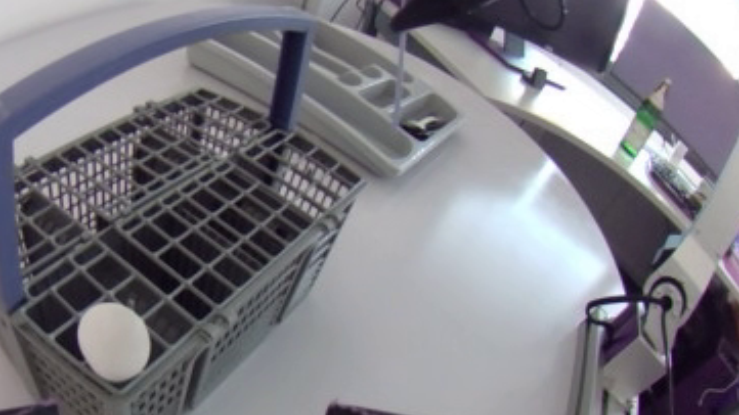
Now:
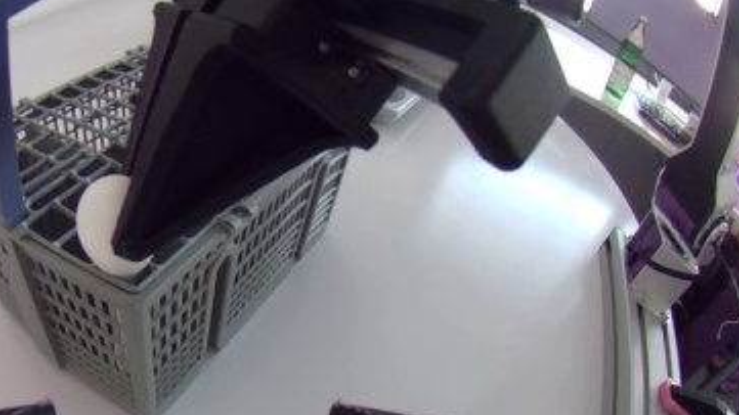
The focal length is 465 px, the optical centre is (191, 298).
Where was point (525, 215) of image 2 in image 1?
[512, 273]
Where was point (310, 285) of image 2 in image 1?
[290, 341]
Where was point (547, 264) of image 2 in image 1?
[527, 330]
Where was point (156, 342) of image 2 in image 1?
out of view
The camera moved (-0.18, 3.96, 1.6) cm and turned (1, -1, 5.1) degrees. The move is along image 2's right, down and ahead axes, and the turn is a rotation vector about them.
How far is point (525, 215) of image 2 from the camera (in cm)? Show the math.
Same point in image 1: (512, 273)
Lens distortion: too large to triangulate
Depth by eye ≈ 39.0 cm
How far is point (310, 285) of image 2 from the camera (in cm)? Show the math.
Same point in image 1: (290, 341)
Lens distortion: small
Corrected for the turn = (290, 341) rotated by (-1, 1, -5.1) degrees = (302, 340)
Parallax in y = 340 - 285 = 55 px
Pixels from centre = 340 - 298 = 42 px
Depth = (focal length · move down - pixels from centre · move ahead) / parallax = (465 · 3.96 - 42 · 1.6) / 55 = (1841.4 - 67.2) / 55 = 1774.2 / 55 = 32.3 cm
